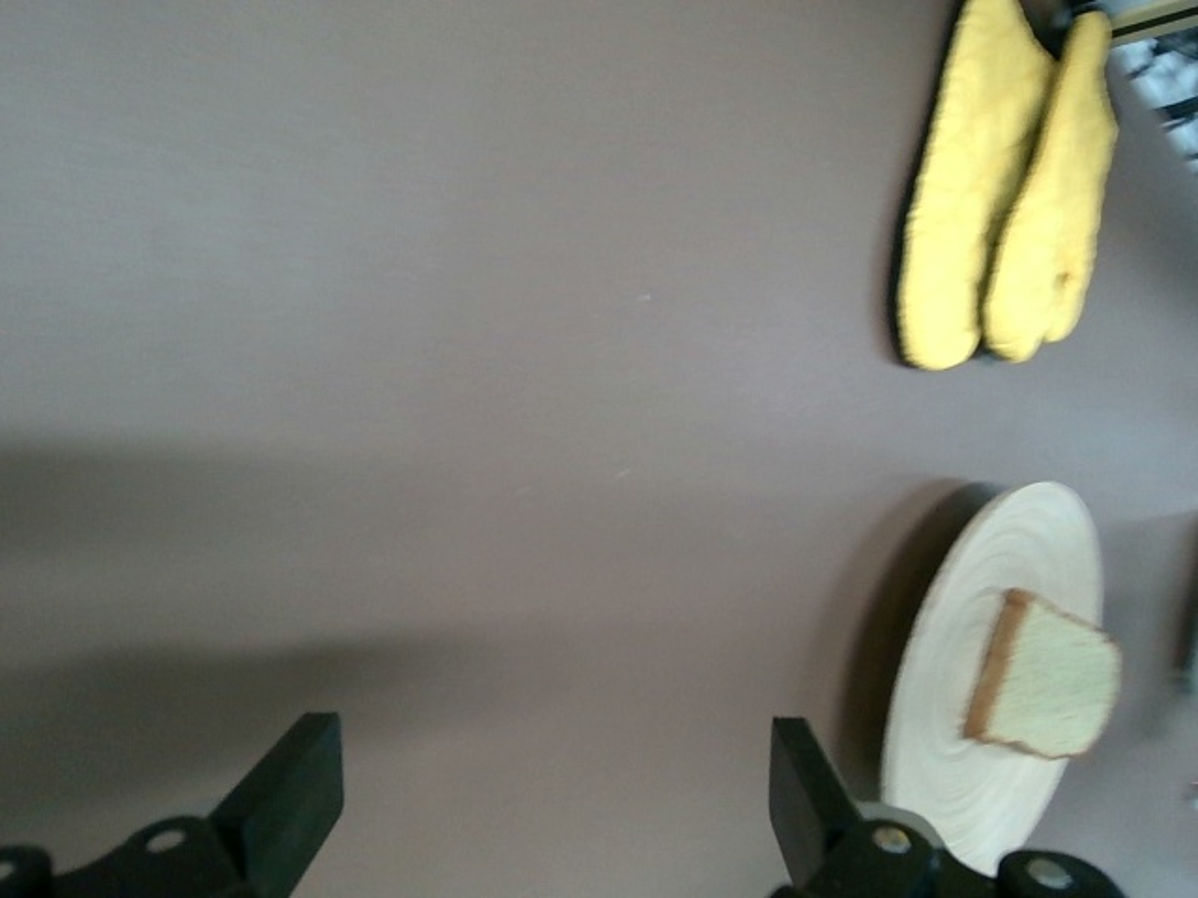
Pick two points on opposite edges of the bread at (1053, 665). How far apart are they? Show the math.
Actual size ≈ 10.3 cm
Opposite edges: (1027, 751), (1069, 616)
Size in pixels = √((1069 − 1027)² + (751 − 616)²) = 141 px
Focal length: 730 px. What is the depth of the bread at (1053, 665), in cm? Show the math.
Depth = focal length × actual size / size in pixels = 730 × 10.3 / 141 = 53.3 cm
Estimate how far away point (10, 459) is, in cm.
18.4
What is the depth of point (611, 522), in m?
0.310
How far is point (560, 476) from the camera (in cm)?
29.0
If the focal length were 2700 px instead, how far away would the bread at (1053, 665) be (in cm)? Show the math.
Depth = focal length × actual size / size in pixels = 2700 × 10.3 / 141 = 197.2 cm
